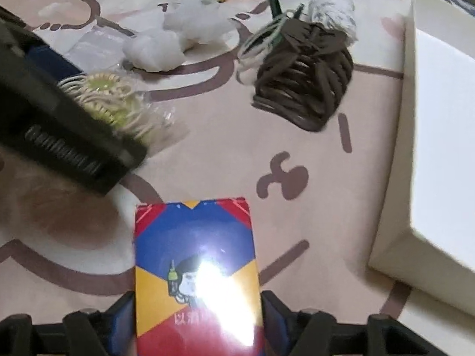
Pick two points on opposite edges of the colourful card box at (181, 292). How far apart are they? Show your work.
Physical span ≈ 5.2 cm
Endpoints: (134, 294), (259, 289)
Apparent span = √((259 − 134)² + (294 − 289)²) = 125 px
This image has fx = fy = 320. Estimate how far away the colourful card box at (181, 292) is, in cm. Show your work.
Distance from the camera = focal length × physical span ÷ apparent span = 320 × 5.2 ÷ 125 = 13.3 cm
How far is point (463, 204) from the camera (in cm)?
17.3
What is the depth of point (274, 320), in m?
0.113
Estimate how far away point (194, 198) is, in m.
0.191
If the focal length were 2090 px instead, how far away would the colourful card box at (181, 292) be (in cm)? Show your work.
Distance from the camera = focal length × physical span ÷ apparent span = 2090 × 5.2 ÷ 125 = 86.9 cm
